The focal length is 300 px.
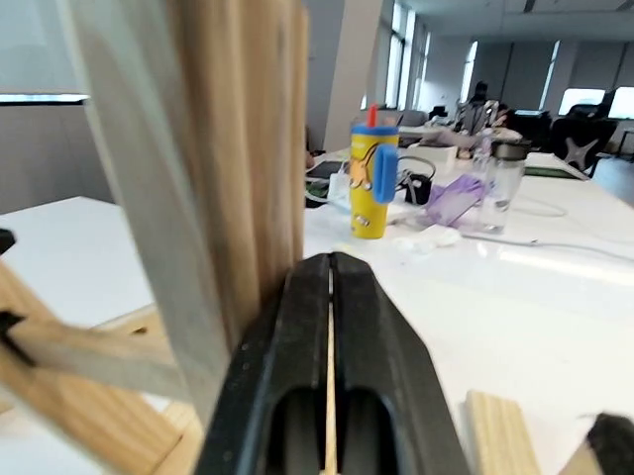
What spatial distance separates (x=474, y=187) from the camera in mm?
591

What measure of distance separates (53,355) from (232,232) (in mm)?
126

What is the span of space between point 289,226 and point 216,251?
0.079 ft

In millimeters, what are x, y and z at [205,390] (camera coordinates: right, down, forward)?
(-33, 39, 84)

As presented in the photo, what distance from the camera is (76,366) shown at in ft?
0.422

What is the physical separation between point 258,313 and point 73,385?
0.475 ft

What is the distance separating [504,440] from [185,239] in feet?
0.825

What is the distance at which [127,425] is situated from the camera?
6.92 inches

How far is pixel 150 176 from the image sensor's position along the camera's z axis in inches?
2.50

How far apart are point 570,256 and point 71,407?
66.8cm

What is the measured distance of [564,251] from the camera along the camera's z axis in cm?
53.4

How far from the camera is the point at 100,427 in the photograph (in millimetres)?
163

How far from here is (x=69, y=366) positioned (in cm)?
13.0

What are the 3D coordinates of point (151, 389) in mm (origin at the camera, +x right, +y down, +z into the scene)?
(-68, 55, 119)

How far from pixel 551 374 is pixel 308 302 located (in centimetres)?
32.4

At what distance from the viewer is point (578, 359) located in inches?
11.91

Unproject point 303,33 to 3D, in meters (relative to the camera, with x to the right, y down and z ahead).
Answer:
(-0.005, -0.058, 0.080)

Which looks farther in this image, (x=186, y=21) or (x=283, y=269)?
(x=283, y=269)

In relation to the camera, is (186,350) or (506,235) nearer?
(186,350)

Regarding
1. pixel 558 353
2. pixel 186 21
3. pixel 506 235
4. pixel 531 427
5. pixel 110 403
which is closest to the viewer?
pixel 186 21

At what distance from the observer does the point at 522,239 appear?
58.2 cm

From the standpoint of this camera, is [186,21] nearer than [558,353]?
Yes

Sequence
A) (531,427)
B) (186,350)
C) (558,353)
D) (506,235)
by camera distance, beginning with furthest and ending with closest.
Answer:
(506,235) → (558,353) → (531,427) → (186,350)
